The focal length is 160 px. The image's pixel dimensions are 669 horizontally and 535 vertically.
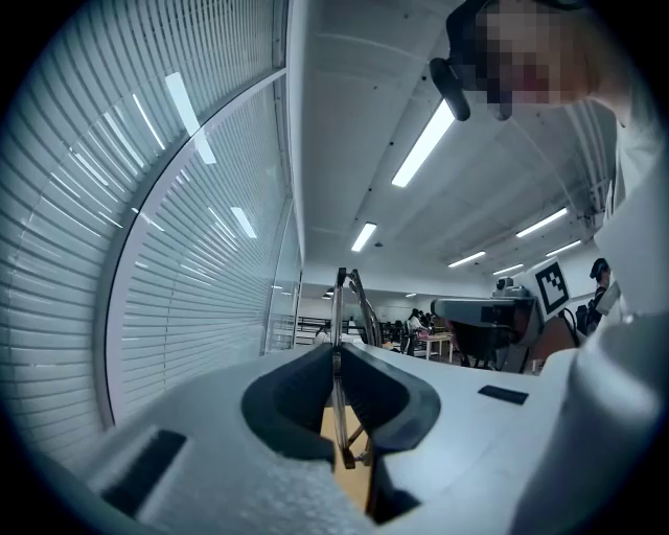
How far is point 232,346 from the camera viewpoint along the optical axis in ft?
1.989

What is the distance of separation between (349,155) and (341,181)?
0.605 metres

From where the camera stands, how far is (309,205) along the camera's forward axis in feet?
11.820

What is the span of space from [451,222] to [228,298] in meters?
4.694

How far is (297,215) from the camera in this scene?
198.8cm

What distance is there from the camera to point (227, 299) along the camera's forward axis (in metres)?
0.558

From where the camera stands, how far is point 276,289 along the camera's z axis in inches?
53.60

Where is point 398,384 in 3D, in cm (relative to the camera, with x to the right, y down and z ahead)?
(2.9, 5.2, 5.7)

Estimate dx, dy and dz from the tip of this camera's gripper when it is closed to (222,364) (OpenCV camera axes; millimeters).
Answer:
(-465, 348, 397)

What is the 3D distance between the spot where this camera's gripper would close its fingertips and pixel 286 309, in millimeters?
2229

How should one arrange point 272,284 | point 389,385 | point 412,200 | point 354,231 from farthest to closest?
point 354,231 > point 412,200 > point 272,284 > point 389,385

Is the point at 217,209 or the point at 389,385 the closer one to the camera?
the point at 389,385

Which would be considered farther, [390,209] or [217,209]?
[390,209]

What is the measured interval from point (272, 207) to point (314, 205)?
2.796 m

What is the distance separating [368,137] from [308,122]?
89.0 cm

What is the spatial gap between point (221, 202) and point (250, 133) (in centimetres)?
33.4

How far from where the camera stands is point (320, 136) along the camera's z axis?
6.500 feet

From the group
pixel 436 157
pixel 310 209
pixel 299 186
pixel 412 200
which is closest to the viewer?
pixel 299 186

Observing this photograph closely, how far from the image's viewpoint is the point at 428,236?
4253 mm

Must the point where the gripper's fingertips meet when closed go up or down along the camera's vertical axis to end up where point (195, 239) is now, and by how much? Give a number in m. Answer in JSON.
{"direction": "up", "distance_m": 0.126}

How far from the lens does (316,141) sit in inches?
81.38

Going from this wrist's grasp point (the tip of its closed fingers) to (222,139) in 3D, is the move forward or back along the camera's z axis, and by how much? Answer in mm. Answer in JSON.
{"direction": "forward", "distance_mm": 223}

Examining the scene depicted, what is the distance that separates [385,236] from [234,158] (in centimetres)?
463.3

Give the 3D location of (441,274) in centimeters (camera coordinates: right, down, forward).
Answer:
(382.7, 27.0, 496.0)

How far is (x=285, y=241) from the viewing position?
1.552m

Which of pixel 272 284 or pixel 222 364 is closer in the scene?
pixel 222 364

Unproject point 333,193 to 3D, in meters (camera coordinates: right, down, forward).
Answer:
(0.008, -1.555, 3.181)
